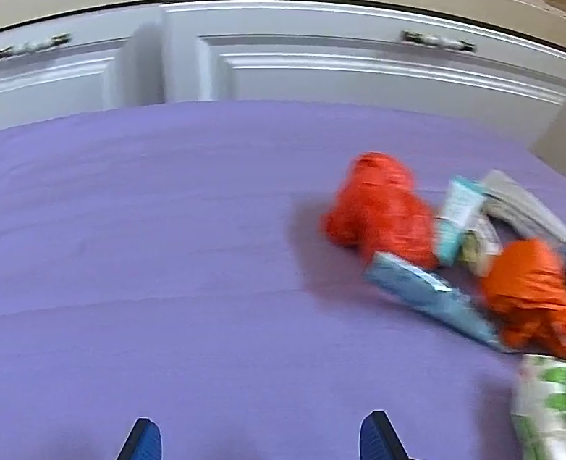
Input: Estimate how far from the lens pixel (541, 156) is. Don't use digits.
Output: Seventy-five centimetres
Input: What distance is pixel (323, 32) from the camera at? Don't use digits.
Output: Fifty-nine centimetres
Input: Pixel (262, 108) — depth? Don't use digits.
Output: Forty-three centimetres
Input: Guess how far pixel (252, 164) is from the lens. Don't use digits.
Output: Thirty-three centimetres
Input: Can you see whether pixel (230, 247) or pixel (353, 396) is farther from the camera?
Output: Pixel (230, 247)
